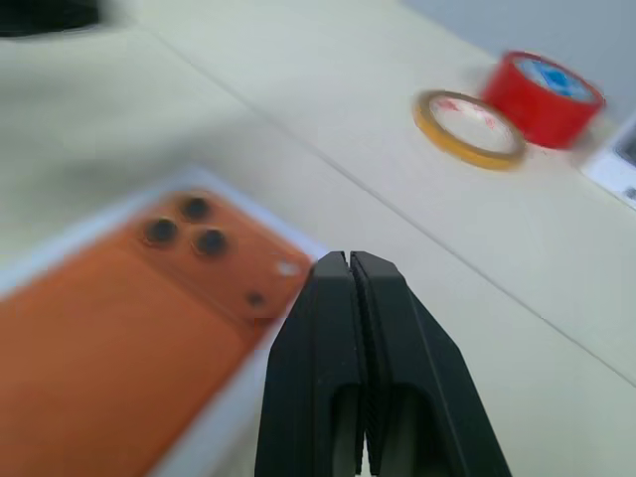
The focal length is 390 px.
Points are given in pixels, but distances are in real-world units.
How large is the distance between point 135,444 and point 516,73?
0.416 meters

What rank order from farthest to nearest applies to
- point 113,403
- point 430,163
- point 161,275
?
point 430,163 > point 161,275 > point 113,403

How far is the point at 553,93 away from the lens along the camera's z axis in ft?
1.208

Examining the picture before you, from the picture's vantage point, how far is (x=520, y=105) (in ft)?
1.233

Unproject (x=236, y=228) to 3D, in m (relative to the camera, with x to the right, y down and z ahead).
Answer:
(-0.036, -0.005, 0.182)

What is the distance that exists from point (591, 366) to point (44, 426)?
243 millimetres

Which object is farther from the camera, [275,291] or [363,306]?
[275,291]

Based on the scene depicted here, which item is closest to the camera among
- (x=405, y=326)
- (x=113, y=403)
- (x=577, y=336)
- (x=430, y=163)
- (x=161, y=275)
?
(x=405, y=326)

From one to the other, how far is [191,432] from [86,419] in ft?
0.109

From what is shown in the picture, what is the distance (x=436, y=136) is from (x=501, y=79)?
0.124m

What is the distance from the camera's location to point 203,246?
170 millimetres

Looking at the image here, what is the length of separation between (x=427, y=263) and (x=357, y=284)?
0.514 ft

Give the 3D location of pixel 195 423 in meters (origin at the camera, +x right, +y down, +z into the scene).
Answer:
(-0.040, 0.063, 0.132)

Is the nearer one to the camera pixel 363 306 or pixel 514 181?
pixel 363 306

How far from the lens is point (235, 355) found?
5.66 inches

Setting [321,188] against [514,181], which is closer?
[321,188]

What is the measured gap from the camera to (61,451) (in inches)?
4.39

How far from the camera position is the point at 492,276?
0.233 meters

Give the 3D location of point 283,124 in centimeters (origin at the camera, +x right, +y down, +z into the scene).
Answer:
(-2.2, -8.3, 28.8)

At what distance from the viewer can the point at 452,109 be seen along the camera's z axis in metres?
0.373

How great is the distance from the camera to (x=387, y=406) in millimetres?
60

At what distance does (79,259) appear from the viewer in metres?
0.155

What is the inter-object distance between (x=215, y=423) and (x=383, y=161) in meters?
0.210
